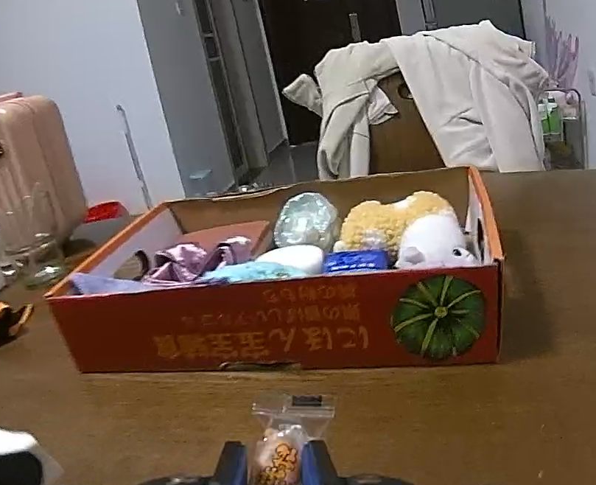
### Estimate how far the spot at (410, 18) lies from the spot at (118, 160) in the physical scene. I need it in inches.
110.1in

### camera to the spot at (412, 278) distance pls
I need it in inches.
12.3in

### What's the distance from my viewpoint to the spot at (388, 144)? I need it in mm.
1224mm

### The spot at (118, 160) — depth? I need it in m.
3.005m

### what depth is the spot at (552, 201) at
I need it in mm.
581mm

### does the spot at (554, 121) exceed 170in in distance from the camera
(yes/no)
no

